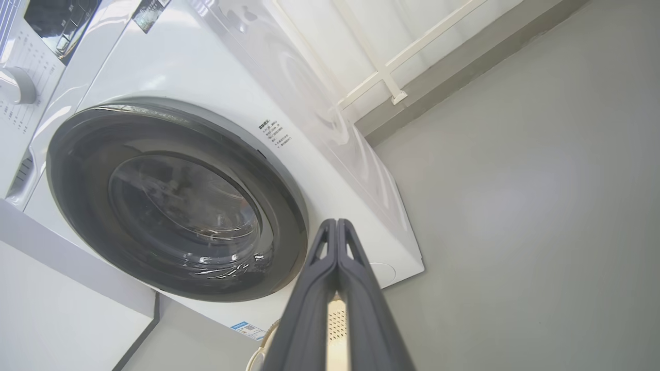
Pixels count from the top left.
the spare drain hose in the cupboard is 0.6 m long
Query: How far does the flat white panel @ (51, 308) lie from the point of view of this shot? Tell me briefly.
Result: About 128.3 centimeters.
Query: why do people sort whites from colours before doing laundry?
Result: so dye from the coloured clothes doesn't stain the white ones.
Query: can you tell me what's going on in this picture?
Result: a gripper is pointed toward a white front-loading washing machine with a dark round door, standing on a grey floor near a white railing.
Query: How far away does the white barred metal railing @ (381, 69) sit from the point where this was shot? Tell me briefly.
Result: The depth is 106.4 centimeters.
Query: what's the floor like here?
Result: it's a plain, smooth grey floor.
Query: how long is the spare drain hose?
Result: 0.6 m
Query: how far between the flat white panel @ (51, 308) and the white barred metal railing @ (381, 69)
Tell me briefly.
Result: They're about 212.2 centimeters apart.
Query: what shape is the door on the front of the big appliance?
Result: round
